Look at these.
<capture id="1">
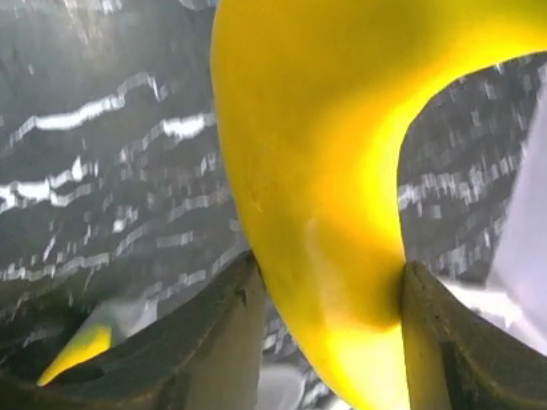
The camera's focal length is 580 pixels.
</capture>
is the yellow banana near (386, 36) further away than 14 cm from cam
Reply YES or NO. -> NO
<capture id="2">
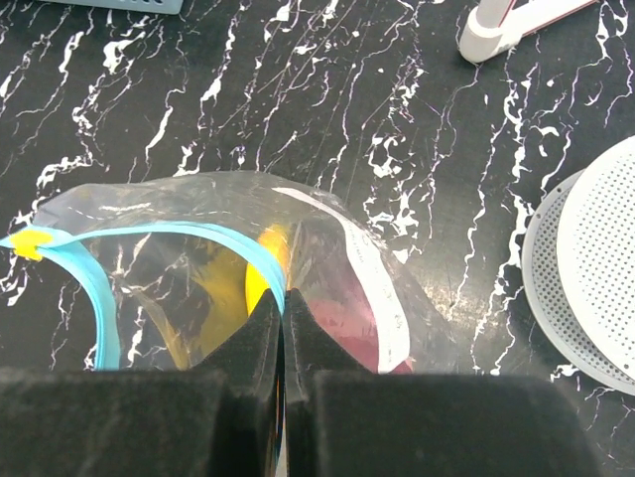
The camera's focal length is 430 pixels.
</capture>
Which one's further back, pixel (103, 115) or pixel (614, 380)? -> pixel (103, 115)
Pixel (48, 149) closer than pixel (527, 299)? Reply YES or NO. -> NO
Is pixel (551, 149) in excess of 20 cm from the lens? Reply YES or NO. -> YES
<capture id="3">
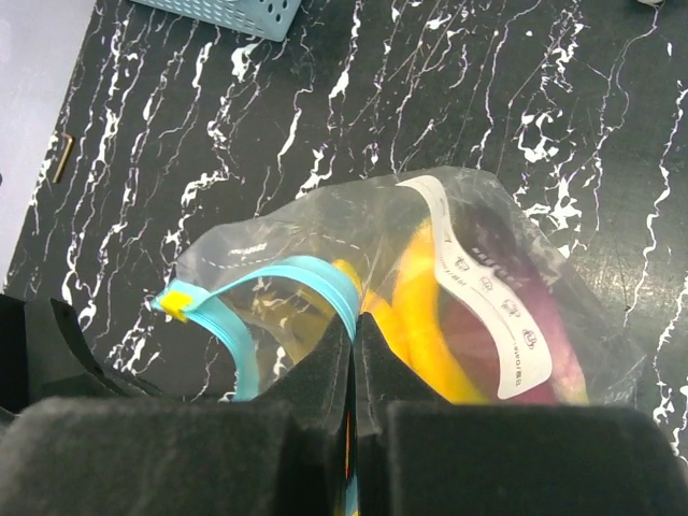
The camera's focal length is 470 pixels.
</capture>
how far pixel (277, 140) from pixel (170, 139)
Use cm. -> 13.9
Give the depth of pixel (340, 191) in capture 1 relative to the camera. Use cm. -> 10.7
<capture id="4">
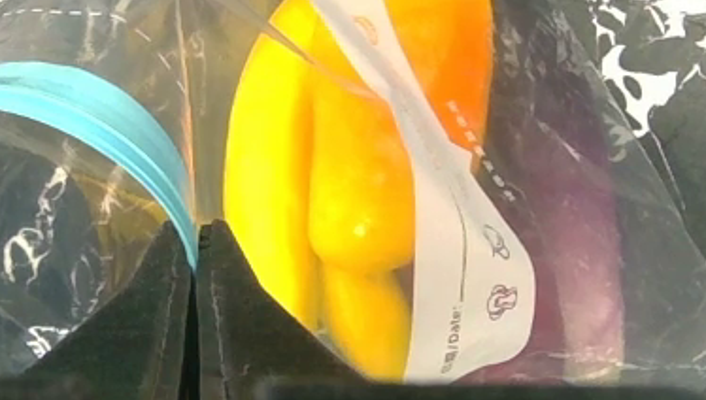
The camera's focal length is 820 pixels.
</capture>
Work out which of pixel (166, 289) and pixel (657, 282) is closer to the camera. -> pixel (166, 289)
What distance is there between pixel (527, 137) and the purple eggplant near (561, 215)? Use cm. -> 3.4
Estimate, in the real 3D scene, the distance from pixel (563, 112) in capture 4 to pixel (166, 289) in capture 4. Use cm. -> 26.2
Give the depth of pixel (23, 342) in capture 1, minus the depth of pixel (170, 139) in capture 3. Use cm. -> -8.7
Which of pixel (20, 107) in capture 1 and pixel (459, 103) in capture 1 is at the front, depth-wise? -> pixel (20, 107) in capture 1
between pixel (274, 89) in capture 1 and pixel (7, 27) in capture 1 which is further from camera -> pixel (7, 27) in capture 1
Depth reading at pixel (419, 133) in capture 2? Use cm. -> 41.2
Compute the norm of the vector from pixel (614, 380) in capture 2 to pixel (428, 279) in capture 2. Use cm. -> 16.1
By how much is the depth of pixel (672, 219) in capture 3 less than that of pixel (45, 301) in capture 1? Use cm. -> 9.7
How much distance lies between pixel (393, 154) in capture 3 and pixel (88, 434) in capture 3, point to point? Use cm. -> 39.7
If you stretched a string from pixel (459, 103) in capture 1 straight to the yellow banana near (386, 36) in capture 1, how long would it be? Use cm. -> 45.2
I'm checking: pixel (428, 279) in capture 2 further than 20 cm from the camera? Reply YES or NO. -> YES
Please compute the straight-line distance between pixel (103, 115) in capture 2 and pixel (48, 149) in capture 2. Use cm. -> 6.9
